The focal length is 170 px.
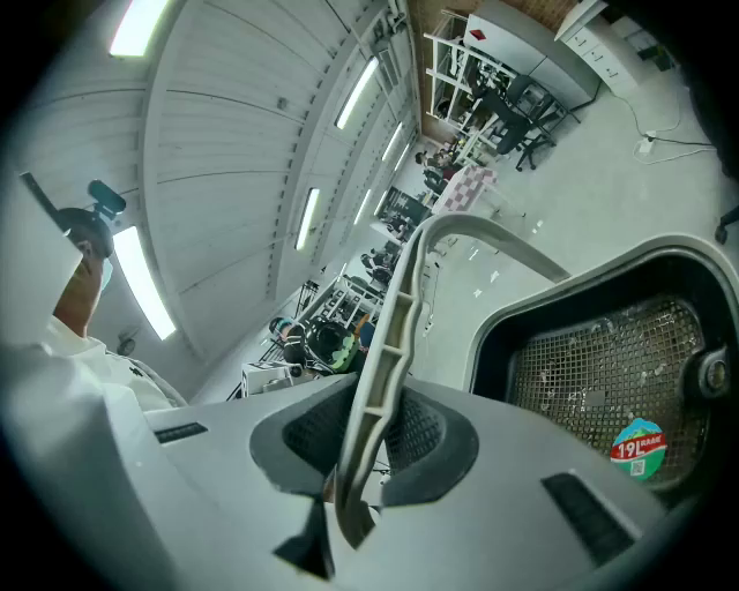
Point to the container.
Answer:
(601, 368)

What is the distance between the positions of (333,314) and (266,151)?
3.04 m

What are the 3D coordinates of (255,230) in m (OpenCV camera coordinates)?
(-1.773, -0.983, 2.306)

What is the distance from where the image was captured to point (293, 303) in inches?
188.31

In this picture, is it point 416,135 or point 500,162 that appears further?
point 416,135

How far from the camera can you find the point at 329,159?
296.7cm

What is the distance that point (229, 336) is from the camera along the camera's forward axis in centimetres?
285.0

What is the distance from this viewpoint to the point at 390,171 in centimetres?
456.4

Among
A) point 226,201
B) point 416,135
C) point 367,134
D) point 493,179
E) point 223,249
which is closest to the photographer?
point 493,179

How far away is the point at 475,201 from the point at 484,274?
2.549ft

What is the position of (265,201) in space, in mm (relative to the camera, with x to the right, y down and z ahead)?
(-1554, -1360, 2145)

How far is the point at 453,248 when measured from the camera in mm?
3085

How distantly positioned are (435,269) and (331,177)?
10.059 ft

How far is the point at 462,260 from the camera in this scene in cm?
245.6

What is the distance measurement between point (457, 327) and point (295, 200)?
2.87 m

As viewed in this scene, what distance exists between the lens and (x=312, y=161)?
2147 mm

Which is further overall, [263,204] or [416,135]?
[416,135]

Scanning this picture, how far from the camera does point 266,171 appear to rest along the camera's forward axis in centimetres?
183.2
